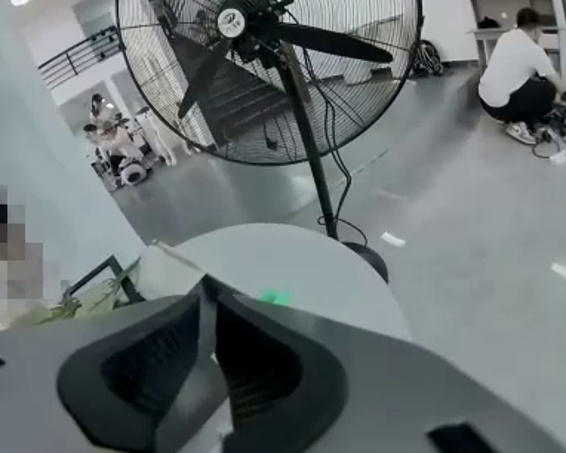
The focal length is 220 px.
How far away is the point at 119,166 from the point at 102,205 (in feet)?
8.224

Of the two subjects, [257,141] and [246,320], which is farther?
[257,141]

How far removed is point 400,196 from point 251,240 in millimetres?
1264

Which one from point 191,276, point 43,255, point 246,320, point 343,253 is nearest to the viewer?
point 246,320

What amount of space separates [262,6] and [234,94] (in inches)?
9.48

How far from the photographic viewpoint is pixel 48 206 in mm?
379

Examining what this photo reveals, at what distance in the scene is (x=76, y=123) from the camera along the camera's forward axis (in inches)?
118.17

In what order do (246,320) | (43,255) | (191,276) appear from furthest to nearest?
1. (43,255)
2. (191,276)
3. (246,320)

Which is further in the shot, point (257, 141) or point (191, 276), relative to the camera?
point (257, 141)

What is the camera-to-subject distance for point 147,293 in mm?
251

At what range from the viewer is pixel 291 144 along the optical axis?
0.668m

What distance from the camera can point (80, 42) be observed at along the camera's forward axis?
2.529m

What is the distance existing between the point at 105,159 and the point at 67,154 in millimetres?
2770

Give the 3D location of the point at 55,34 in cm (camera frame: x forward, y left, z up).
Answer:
(206.8, 474.1, 420.4)

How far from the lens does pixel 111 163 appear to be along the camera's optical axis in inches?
92.31

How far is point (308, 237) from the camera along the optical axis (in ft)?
1.183

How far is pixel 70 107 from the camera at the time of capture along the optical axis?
2847mm

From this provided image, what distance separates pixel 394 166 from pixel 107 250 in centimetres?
169.6

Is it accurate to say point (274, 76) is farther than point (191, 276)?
Yes

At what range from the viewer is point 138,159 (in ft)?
8.352

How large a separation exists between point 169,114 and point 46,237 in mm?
531

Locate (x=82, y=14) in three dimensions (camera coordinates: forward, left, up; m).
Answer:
(2.220, 4.159, 4.761)

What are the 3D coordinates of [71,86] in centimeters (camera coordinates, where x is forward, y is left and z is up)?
(279.9, 444.1, 299.4)
